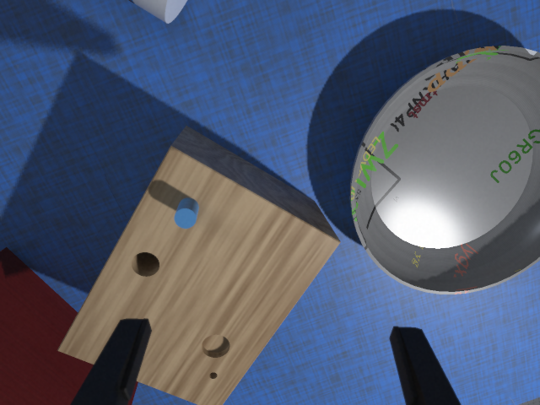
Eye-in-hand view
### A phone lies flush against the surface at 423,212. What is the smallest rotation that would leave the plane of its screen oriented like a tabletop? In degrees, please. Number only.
0

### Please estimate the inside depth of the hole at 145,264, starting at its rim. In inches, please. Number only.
0.7

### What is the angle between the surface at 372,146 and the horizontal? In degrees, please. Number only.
41

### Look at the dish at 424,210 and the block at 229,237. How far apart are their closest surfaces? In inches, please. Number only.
0.6

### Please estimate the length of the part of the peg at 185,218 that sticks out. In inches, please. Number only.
0.5

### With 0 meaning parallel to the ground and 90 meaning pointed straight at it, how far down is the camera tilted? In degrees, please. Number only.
70

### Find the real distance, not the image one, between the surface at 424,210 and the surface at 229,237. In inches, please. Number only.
5.3

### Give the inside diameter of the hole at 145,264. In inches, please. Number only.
0.5

